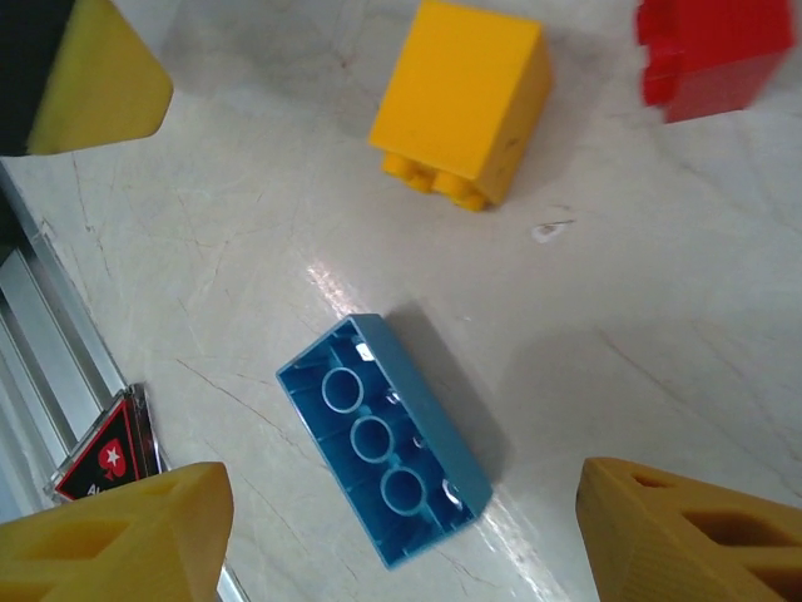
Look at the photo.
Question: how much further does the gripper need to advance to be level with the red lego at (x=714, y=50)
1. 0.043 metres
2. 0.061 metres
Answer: 1.

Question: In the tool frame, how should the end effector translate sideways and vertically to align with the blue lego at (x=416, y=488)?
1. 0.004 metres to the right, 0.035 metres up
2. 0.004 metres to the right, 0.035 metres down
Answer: 2.

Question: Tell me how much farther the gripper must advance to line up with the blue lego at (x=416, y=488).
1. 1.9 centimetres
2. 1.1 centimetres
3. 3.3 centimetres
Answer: 3.

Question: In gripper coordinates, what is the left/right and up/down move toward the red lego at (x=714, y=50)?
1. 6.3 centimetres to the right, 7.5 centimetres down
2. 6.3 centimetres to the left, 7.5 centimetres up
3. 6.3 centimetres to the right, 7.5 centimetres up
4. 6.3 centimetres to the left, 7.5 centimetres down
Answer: 3.

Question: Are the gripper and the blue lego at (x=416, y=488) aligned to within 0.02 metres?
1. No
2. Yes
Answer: 1.

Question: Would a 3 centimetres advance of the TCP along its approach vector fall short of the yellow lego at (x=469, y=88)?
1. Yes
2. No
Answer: 1.

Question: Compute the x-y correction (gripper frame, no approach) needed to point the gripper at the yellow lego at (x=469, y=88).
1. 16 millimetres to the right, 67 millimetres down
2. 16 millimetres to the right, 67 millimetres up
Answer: 2.

